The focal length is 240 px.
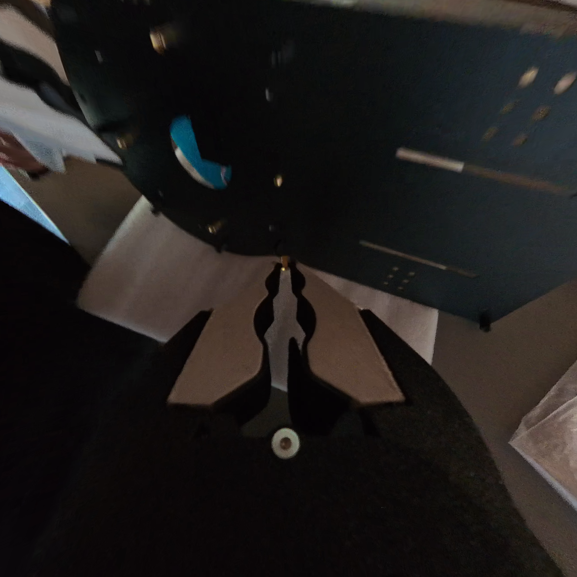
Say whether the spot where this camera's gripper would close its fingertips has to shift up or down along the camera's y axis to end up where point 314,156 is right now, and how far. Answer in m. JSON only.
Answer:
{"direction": "up", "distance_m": 0.050}

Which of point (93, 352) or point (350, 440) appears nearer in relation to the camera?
point (350, 440)

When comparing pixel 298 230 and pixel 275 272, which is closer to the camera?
pixel 275 272

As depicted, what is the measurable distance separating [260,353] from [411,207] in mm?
103

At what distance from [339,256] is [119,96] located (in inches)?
6.11

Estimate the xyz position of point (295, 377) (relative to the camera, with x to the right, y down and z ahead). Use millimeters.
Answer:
(4, 59, 161)

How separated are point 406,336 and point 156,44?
0.201m

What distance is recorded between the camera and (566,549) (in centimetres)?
11.9

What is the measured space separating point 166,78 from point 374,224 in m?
0.126

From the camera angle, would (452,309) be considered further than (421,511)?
Yes

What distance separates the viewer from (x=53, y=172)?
0.919 ft

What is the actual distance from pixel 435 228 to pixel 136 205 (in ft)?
0.848

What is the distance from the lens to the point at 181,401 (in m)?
0.064

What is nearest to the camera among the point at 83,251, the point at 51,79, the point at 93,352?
the point at 51,79

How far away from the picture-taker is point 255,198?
6.02 inches

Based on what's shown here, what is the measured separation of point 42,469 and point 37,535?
3.5cm

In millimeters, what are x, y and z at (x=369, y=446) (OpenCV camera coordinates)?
(17, 33, 51)

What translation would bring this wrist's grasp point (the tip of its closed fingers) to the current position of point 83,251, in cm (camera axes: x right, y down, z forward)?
(-19.4, -2.0, 7.8)

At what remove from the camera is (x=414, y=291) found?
0.543ft

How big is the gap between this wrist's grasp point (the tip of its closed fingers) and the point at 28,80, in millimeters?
206

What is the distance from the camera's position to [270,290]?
115 mm

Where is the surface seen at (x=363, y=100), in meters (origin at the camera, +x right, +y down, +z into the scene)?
(0.029, -0.073, 0.094)

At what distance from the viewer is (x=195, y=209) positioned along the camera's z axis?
0.182 m

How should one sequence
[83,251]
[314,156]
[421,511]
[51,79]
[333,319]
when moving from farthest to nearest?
[83,251] > [51,79] > [314,156] > [333,319] > [421,511]

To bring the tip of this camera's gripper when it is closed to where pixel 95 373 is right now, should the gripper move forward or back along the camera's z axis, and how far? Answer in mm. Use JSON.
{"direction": "forward", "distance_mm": 29}

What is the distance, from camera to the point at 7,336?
0.166 meters

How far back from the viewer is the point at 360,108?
0.316 ft
